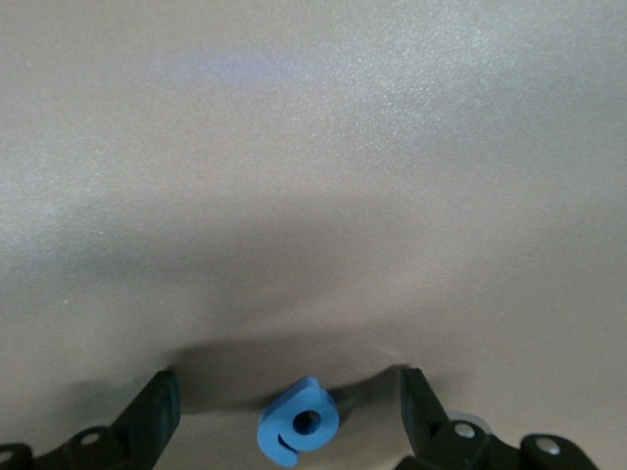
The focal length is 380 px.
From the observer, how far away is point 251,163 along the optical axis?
13.1 cm

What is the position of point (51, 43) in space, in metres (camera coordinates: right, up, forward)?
(-0.086, 0.063, 0.122)

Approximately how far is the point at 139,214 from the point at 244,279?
43 millimetres

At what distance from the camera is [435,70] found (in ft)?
0.418

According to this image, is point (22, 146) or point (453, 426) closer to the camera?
point (453, 426)

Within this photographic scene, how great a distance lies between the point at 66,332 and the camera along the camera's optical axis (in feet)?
0.459

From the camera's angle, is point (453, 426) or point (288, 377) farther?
point (288, 377)

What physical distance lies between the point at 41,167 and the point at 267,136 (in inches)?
3.10

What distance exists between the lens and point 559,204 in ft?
0.448

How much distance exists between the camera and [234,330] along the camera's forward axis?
0.142 metres

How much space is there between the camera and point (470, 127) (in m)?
0.131

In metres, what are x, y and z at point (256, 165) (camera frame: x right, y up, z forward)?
(-0.021, 0.024, 0.131)

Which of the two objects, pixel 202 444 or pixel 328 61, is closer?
pixel 328 61

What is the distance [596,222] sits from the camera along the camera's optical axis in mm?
138

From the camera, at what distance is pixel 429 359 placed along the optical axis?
0.146m

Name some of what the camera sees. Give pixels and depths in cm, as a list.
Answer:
- small blue letter (299, 434): 14.3 cm

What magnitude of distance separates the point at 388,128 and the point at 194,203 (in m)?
0.072

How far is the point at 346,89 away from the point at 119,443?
0.127 meters
